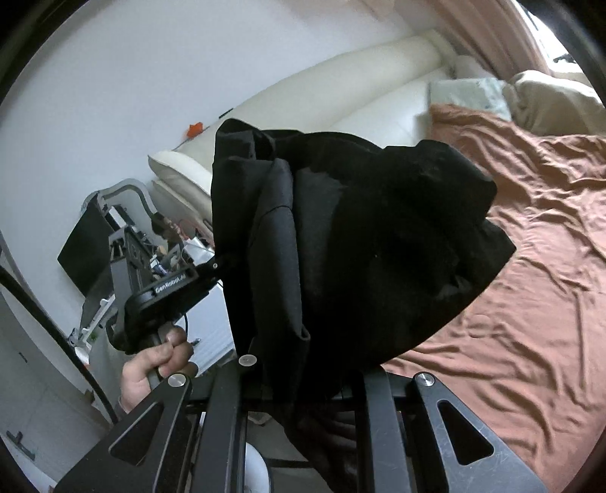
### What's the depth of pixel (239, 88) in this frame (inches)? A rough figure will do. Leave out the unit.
32

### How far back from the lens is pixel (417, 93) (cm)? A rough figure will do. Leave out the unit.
80

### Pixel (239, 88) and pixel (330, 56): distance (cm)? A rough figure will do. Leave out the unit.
50

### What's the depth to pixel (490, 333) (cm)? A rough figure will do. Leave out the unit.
27

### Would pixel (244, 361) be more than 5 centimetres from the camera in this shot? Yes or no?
Yes.

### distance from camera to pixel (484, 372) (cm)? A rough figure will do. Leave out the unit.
23

